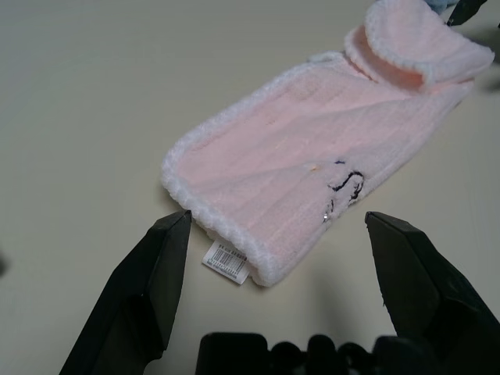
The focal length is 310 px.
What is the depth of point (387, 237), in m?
0.10
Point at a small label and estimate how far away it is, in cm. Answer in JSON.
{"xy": [228, 262], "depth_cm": 15.7}
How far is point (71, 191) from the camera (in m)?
0.18
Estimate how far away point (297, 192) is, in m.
0.17
